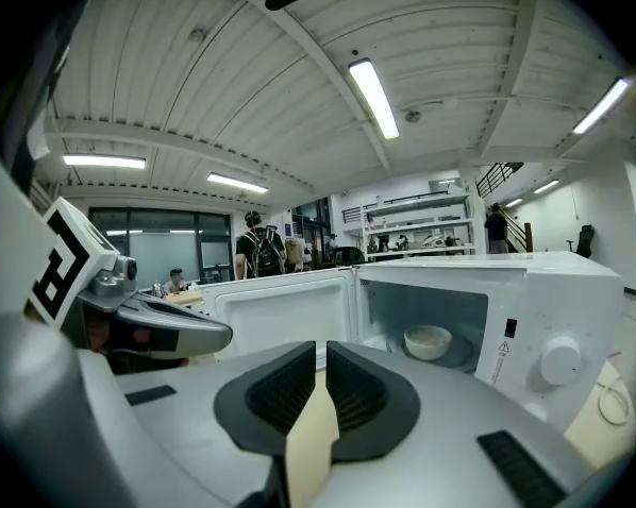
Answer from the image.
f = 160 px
1. Okay, pixel (x=202, y=214) versus pixel (x=440, y=203): which one's closer to the camera?
Going with pixel (x=440, y=203).
2. Estimate the true distance between pixel (x=202, y=214) and pixel (x=205, y=277).
My estimate is 1.67 m.
3. distance camera pixel (x=285, y=409)
Roughly 0.06 m from the viewpoint.
4. Depth to pixel (x=375, y=232), please.
It's roughly 2.91 m from the lens.
